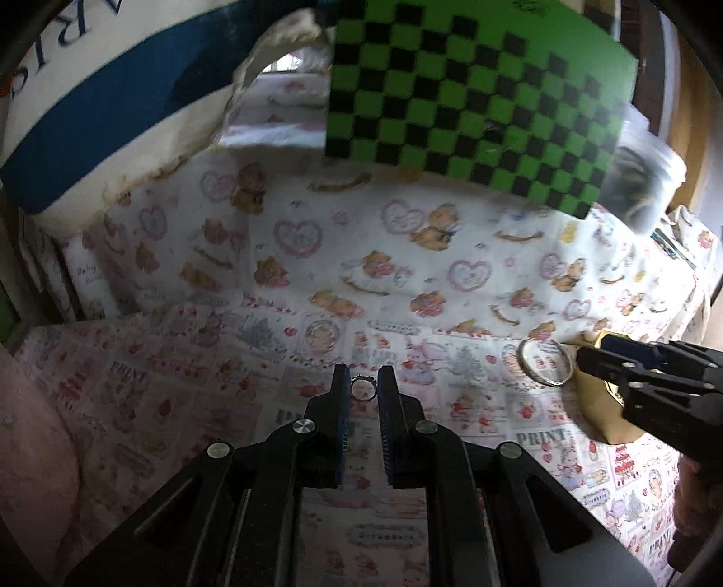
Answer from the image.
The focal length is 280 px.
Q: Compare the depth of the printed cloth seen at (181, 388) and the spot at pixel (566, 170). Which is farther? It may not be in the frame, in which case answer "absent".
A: printed cloth seen at (181, 388)
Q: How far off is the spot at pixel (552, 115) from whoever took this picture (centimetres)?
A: 9.5
